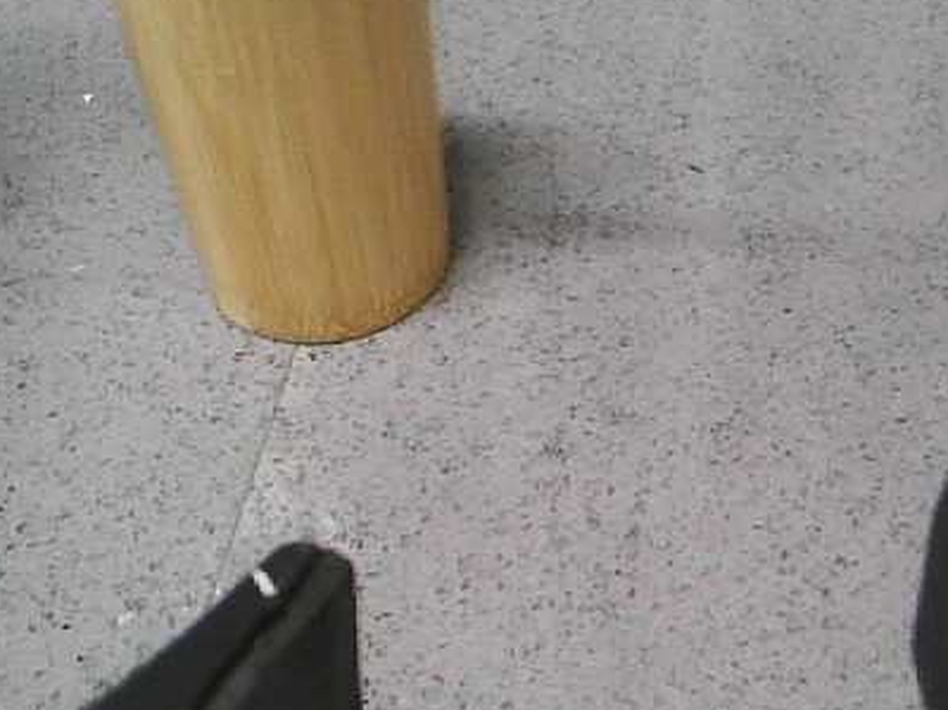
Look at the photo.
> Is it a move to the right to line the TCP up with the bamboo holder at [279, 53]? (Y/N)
N.
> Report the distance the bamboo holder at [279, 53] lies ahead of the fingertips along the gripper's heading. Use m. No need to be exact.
0.19
